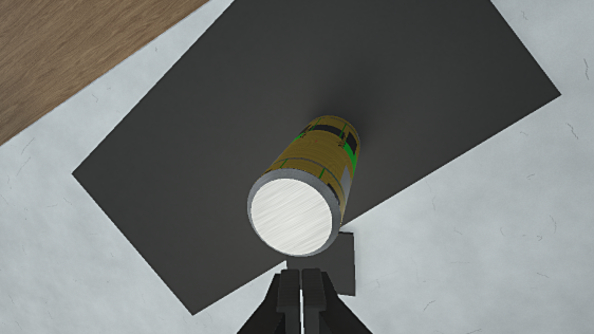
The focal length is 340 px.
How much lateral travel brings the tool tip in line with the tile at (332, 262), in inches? To line the gripper up with the tile at (332, 262), it needs to move 1.3 in to the right.
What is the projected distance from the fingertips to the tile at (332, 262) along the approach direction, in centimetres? In the gripper's forward direction, the gap from the tips to the tile at (332, 262) measures 21.9 cm.
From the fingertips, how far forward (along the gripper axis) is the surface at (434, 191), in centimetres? Along the gripper's pointing direction, the surface at (434, 191) lies ahead of the fingertips by 17.9 cm.
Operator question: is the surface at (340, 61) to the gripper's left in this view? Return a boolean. False
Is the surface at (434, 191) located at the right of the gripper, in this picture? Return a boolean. True
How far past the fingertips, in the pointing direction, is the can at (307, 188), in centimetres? The approach-axis offset between the TCP and the can at (307, 188) is 5.8 cm.
